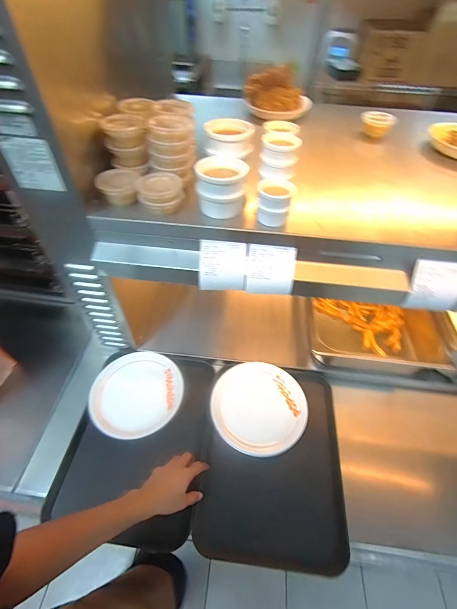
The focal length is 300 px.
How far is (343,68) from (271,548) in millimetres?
2314

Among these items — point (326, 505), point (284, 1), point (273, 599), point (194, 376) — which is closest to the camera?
point (326, 505)

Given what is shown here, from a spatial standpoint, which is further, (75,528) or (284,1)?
(284,1)

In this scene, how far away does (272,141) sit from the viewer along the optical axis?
0.48 meters

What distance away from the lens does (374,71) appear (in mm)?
1783

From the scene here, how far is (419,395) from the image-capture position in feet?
2.93

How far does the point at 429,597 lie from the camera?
3.585ft

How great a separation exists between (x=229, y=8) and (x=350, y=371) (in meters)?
2.33

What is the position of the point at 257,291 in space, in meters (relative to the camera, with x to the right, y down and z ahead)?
(0.050, -0.022, 0.527)

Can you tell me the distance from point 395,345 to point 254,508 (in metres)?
0.55

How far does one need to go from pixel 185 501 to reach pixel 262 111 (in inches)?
35.72

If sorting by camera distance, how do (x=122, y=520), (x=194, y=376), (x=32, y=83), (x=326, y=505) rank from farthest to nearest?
(x=194, y=376)
(x=326, y=505)
(x=122, y=520)
(x=32, y=83)

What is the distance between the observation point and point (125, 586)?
56.7 centimetres

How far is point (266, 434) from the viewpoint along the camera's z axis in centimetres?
68.7

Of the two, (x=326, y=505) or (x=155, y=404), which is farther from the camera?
(x=155, y=404)

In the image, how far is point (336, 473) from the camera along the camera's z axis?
0.64 metres

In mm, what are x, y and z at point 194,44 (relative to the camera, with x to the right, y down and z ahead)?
(-221, -1703, 1995)

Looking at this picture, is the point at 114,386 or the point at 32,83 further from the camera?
the point at 114,386

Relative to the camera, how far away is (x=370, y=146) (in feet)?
2.45

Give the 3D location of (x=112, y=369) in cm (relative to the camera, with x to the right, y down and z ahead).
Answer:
(-29.3, 16.6, 77.2)

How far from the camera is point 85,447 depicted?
2.193 ft

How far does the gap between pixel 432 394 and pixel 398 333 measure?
0.22 m

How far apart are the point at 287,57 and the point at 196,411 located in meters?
2.33
